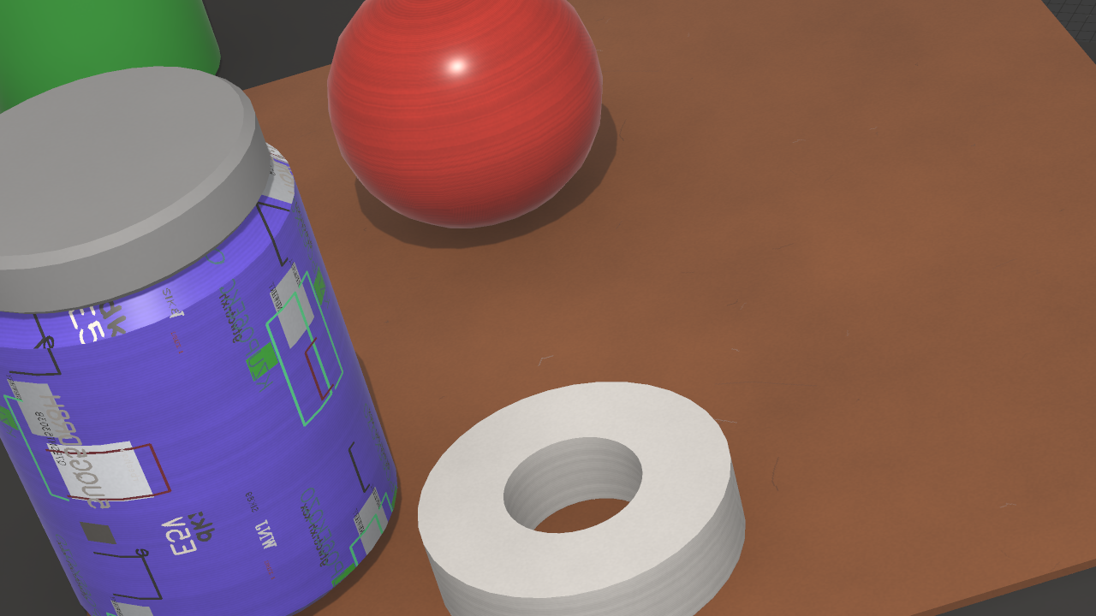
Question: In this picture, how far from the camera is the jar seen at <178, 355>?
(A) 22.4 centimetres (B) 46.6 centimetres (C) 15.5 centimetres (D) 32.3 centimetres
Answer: (B) 46.6 centimetres

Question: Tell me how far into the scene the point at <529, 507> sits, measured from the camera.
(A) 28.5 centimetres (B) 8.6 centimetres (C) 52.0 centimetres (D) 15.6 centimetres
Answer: (C) 52.0 centimetres

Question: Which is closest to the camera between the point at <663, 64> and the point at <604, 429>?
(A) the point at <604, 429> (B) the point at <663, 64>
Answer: (A) the point at <604, 429>

